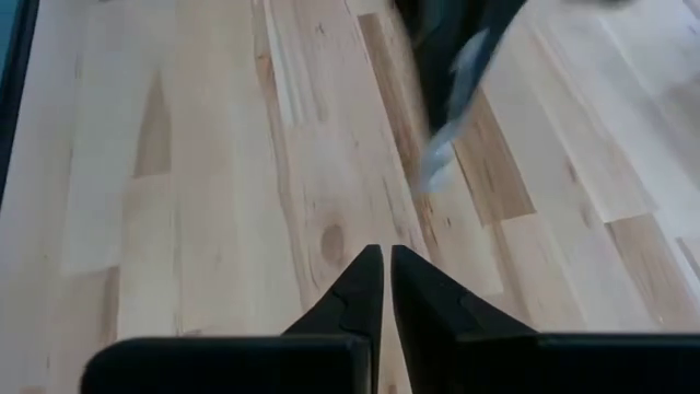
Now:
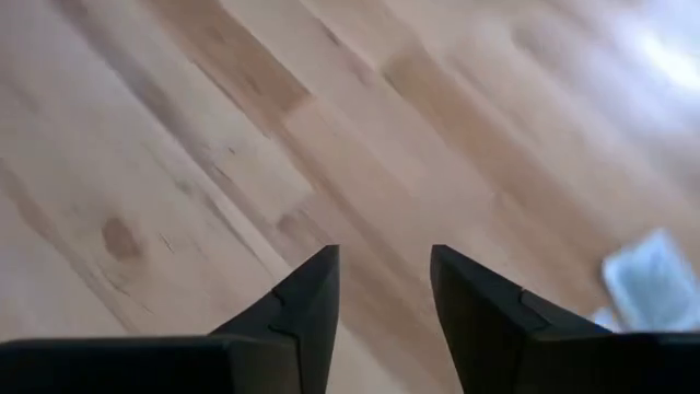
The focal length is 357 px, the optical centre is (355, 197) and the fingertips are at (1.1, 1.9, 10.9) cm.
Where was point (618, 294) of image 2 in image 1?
out of view
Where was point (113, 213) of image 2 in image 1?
[338, 222]
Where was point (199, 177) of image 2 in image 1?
[414, 229]
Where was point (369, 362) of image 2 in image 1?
out of view
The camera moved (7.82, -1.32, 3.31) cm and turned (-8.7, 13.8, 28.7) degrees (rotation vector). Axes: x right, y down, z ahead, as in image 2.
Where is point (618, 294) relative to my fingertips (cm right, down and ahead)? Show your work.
In image 1: out of view, so can't triangulate
Depth by eye ≈ 21.7 cm
Right of the camera ≈ 16.2 cm
Down from the camera ≈ 6.0 cm
From the fingertips = (right, down, depth) − fingertips = (16.2, 6.0, 21.7) − (1.1, 1.9, 10.9) = (15.1, 4.1, 10.8) cm
If I closed now, would that point be between the fingertips? no
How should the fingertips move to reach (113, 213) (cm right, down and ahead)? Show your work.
In image 1: (338, 222)
Lens distortion: small
Without the rotation = (338, 222) rotated by (8.7, -13.8, -28.7) degrees = (254, 197)
Disparity in x = 254 − 113 = 141 px
Pixels from centre = 254 − 355 = -101 px
Depth = (focal length × move right − pixels from centre × move ahead) / disparity = (357 × 7.82 − (-101) × 3.31) / 141 = (2791.74 − (-334.31)) / 141 = 3126.05 / 141 = 22.2 cm
Right of the camera ≈ -15.3 cm
Down from the camera ≈ 1.0 cm
From the fingertips = (right, down, depth) − fingertips = (-15.3, 1.0, 22.2) − (1.1, 1.9, 10.9) = (-16.4, -0.9, 11.3) cm
If I closed now, would that point be between the fingertips? no
